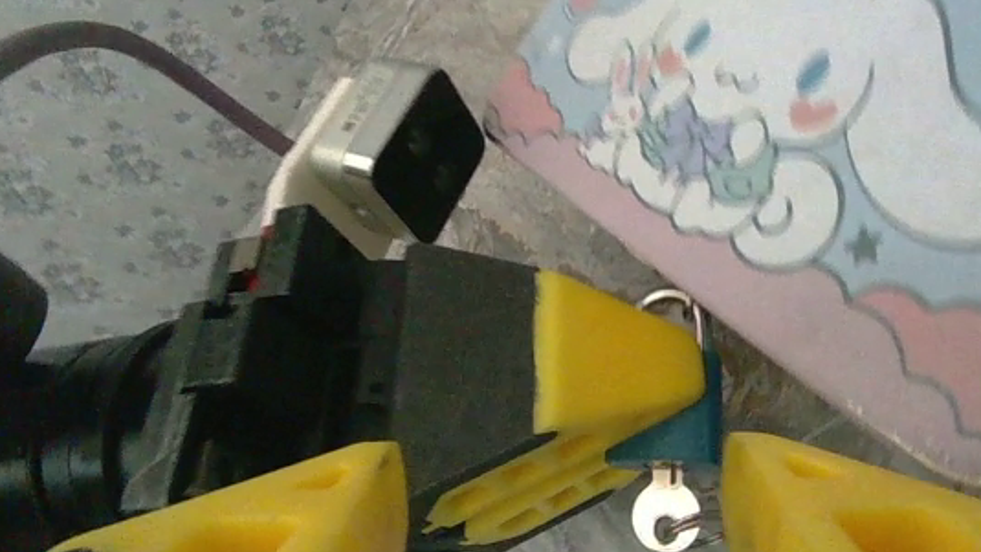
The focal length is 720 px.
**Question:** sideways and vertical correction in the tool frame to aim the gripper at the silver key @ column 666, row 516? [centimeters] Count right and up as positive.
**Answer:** (2.2, -5.1)

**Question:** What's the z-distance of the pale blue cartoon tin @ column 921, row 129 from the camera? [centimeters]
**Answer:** 11.0

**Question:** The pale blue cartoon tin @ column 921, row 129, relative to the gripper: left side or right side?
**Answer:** right

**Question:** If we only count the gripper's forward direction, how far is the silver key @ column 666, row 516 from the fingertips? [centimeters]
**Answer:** 3.7

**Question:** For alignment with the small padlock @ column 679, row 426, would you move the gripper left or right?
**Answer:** right

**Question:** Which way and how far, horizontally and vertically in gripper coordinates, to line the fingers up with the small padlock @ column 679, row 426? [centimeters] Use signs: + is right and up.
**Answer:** (2.5, -3.3)

